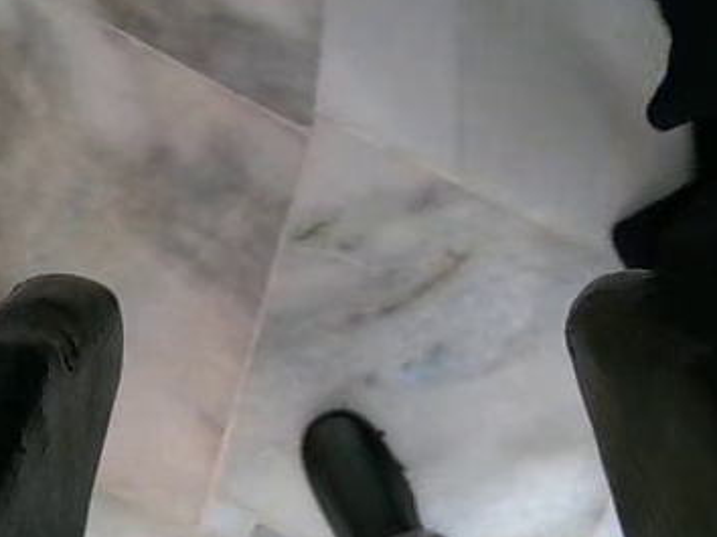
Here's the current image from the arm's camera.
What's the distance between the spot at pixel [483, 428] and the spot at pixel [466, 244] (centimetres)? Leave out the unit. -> 14.3
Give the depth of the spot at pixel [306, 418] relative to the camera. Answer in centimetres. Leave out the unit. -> 64.2
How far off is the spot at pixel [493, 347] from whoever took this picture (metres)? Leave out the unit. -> 0.648
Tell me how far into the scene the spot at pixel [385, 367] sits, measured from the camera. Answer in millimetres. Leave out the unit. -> 645
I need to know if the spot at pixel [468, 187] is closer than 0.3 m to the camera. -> No
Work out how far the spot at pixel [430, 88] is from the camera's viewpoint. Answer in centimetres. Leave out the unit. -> 65.7
